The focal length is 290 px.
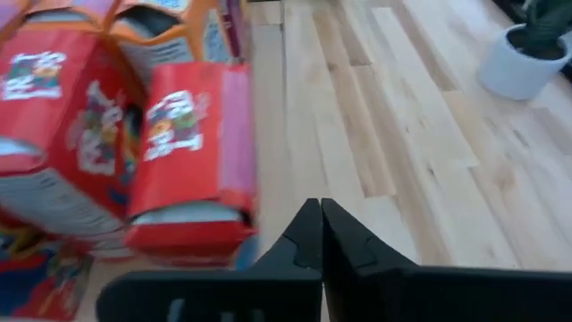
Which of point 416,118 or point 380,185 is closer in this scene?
point 380,185

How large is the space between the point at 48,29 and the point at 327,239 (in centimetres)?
15.3

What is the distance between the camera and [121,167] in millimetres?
150

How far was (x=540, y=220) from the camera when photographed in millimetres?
353

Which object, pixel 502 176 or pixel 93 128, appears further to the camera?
pixel 502 176

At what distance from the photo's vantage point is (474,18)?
60.9 cm

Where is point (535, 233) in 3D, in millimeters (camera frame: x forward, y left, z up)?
(343, -295, -86)

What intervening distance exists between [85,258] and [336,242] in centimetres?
18.9

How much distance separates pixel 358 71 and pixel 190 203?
494 mm

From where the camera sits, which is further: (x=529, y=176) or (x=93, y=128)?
(x=529, y=176)

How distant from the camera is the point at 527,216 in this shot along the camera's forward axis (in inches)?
14.02

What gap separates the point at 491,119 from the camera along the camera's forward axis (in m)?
0.45

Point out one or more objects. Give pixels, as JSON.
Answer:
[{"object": "red boxes", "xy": [192, 134]}]

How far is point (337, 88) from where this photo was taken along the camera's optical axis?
1.632 ft

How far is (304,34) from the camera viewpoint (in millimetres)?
590

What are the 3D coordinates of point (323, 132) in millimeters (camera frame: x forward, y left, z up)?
(443, -52, 45)

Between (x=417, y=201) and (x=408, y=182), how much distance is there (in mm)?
28

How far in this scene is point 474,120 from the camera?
448mm
